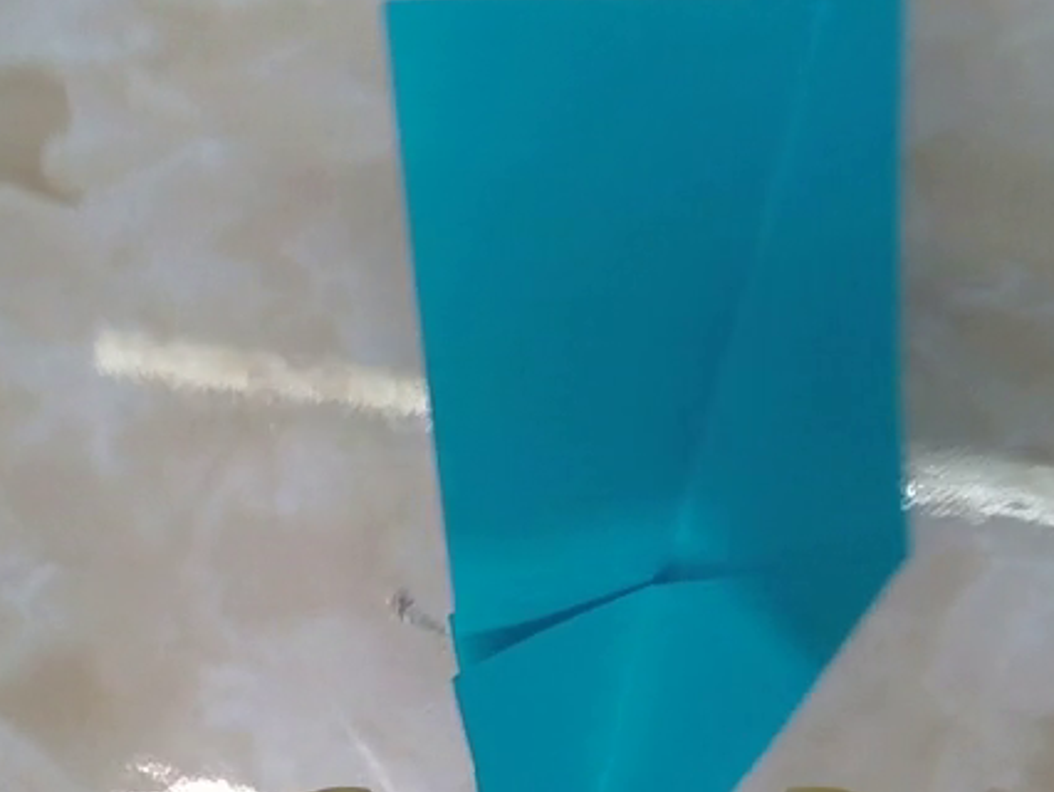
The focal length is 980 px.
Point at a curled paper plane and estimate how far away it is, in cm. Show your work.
Location: (654, 176)
Edges: (445, 520), (901, 473)
Apparent size = √((901 - 445)² + (520 - 473)²) = 458 px
Physical size ≈ 8.6 cm
Distance = focal length × physical size / apparent size = 980 × 8.6 / 458 = 18.4 cm
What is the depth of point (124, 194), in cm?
19.0
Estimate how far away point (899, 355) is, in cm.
17.8
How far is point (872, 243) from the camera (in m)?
0.18
